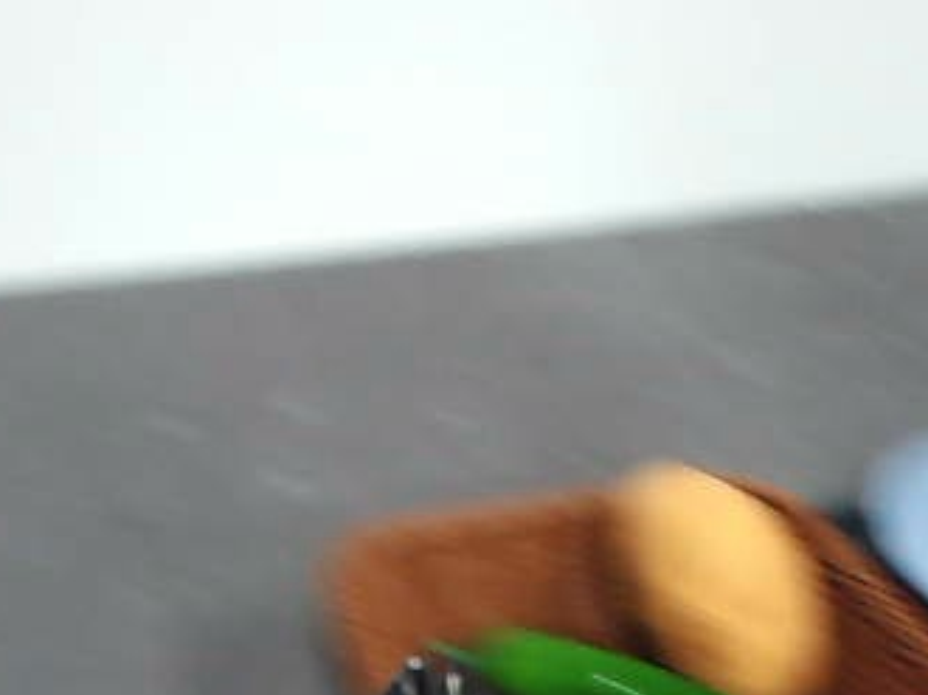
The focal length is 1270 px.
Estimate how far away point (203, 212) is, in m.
0.81
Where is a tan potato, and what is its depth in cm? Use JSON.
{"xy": [729, 589], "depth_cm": 44.5}
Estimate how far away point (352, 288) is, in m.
0.80
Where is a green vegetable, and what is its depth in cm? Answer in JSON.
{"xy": [566, 685], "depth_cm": 43.9}
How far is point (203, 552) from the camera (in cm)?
57.1
